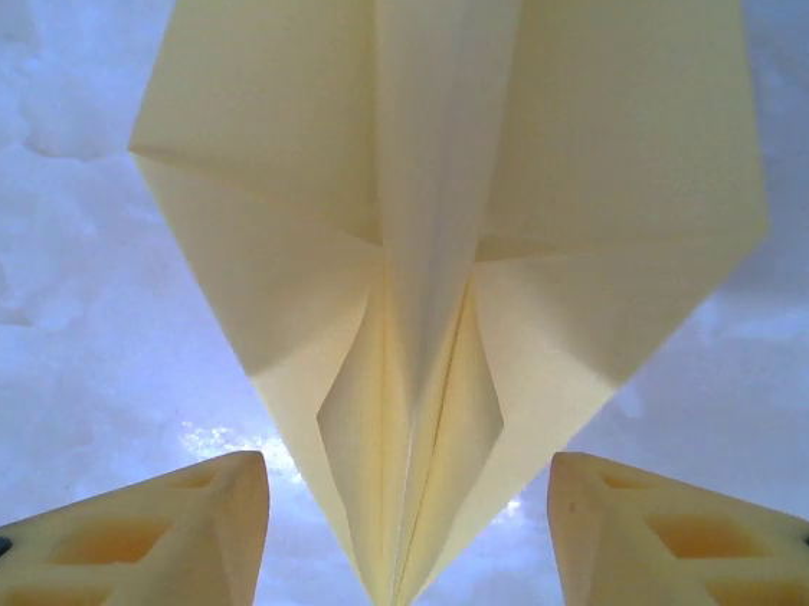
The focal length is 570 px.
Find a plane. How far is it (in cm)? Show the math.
Pixel: (449, 202)
Endpoints: (187, 260), (739, 260)
Size in the image = 739 - 187 = 552 px
Physical size ≈ 9.5 cm
Depth = focal length × physical size / size in the image = 570 × 9.5 / 552 = 9.8 cm
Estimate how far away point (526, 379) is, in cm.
10.0
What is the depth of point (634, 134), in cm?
9.2
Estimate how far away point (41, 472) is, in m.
0.152
